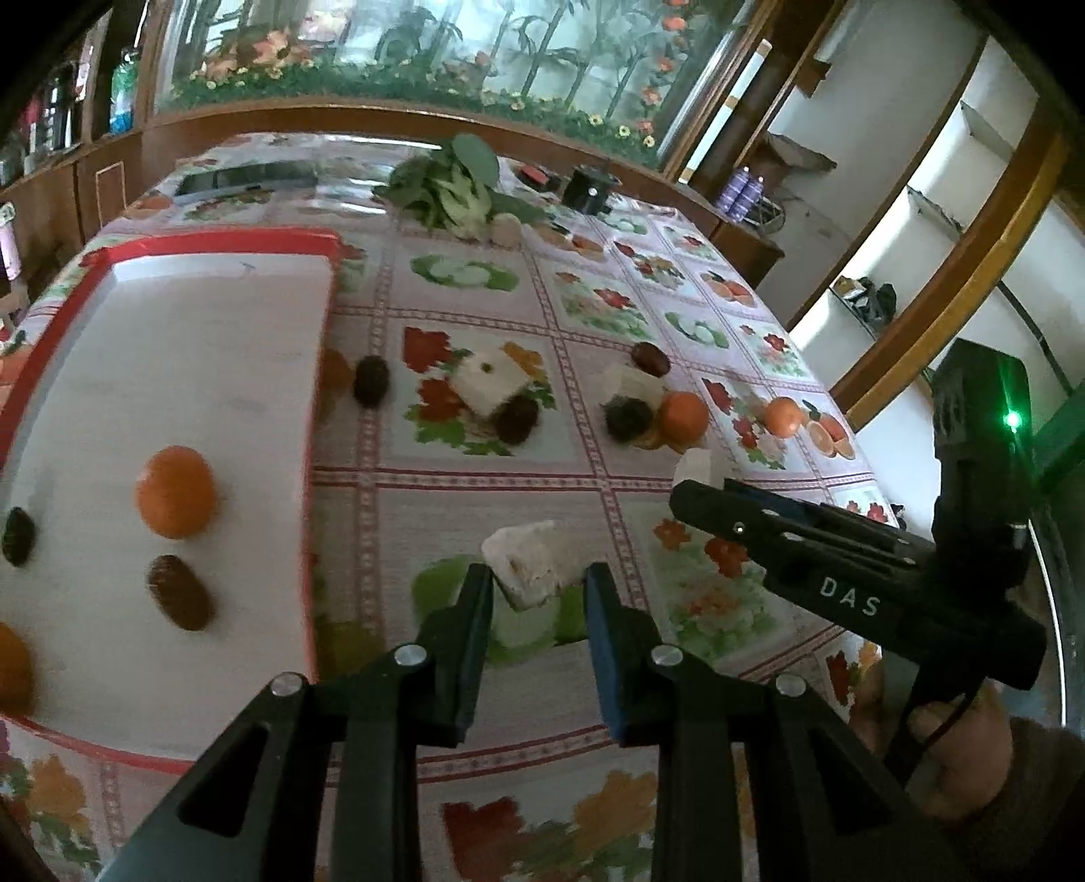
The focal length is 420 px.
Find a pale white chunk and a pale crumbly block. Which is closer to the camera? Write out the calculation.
Pale white chunk: pixel (487, 378), depth: about 19.1 cm
Pale crumbly block: pixel (533, 562), depth: about 11.3 cm
Compare the depths: 11.3 < 19.1
Closer to the camera: pale crumbly block
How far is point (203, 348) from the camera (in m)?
0.170
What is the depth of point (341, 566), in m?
0.148
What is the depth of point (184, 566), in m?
0.107
